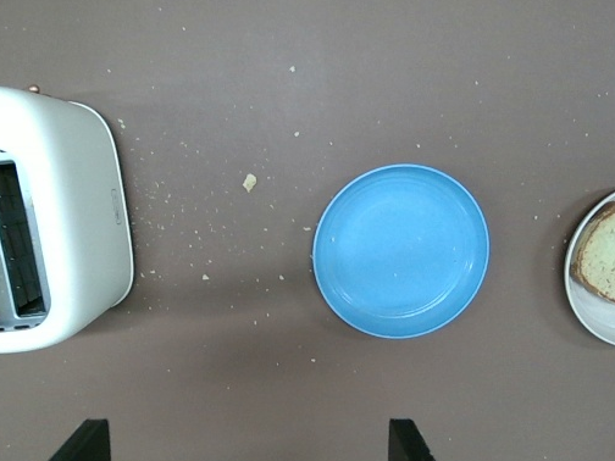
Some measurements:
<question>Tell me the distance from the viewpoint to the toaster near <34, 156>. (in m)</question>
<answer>0.374 metres.</answer>
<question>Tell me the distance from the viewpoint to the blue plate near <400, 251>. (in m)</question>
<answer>0.549 metres.</answer>
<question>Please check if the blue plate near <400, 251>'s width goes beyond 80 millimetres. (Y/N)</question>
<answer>Y.</answer>
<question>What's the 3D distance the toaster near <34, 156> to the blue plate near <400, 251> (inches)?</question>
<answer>15.2 inches.</answer>
